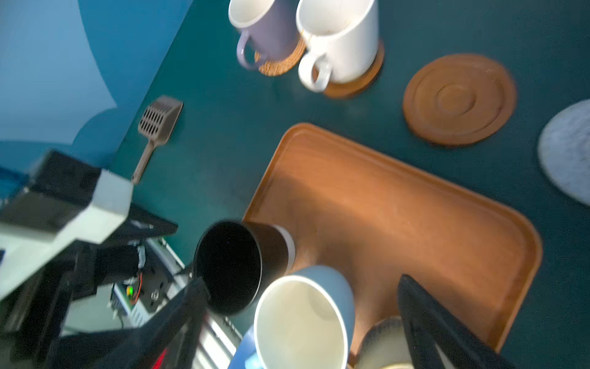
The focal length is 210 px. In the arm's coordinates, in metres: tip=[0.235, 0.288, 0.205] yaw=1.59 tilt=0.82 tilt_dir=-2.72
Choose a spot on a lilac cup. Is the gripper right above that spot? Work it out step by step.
Lilac cup: pixel (263, 19)
Where the gripper would land: (352, 251)
Error right in the picture ≈ -0.088 m
Error up in the picture ≈ 0.291 m
Picture right, in the arm's axes = (cos(yaw), sin(yaw)) = (cos(1.59), sin(1.59)) = (-0.019, 1.000)
Picture up, in the arm's axes = (-sin(yaw), cos(yaw)) = (-1.000, -0.019)
Move = error right × picture right + error up × picture up = -0.088 × (-0.019, 1.000) + 0.291 × (-1.000, -0.019) = (-0.289, -0.094) m
Target = tip + move = (0.235, 0.288) + (-0.289, -0.094) = (-0.054, 0.194) m
Length of the move = √((-0.289)² + (-0.094)²) = 0.304 m
Lined up (within 0.02 m)? 0.304 ≥ 0.02, so no
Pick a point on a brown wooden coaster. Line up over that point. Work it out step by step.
Brown wooden coaster: pixel (459, 96)
Where the gripper would land: (352, 251)
Error right in the picture ≈ 0.140 m
Error up in the picture ≈ 0.167 m
Picture right, in the arm's axes = (cos(yaw), sin(yaw)) = (cos(1.59), sin(1.59)) = (-0.019, 1.000)
Picture up, in the arm's axes = (-sin(yaw), cos(yaw)) = (-1.000, -0.019)
Move = error right × picture right + error up × picture up = 0.140 × (-0.019, 1.000) + 0.167 × (-1.000, -0.019) = (-0.170, 0.137) m
Target = tip + move = (0.235, 0.288) + (-0.170, 0.137) = (0.065, 0.425) m
Length of the move = √((-0.170)² + 0.137²) = 0.218 m
Lined up before the move (within 0.02 m)? 0.218 ≥ 0.02, so no
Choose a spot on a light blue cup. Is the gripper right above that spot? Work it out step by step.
Light blue cup: pixel (304, 317)
Where the gripper would land: (352, 251)
Error right in the picture ≈ -0.054 m
Error up in the picture ≈ -0.066 m
Picture right, in the arm's axes = (cos(yaw), sin(yaw)) = (cos(1.59), sin(1.59)) = (-0.019, 1.000)
Picture up, in the arm's axes = (-sin(yaw), cos(yaw)) = (-1.000, -0.019)
Move = error right × picture right + error up × picture up = -0.054 × (-0.019, 1.000) + (-0.066) × (-1.000, -0.019) = (0.067, -0.053) m
Target = tip + move = (0.235, 0.288) + (0.067, -0.053) = (0.302, 0.235) m
Length of the move = √(0.067² + (-0.053)²) = 0.085 m
Lined up (within 0.02 m)? 0.085 ≥ 0.02, so no
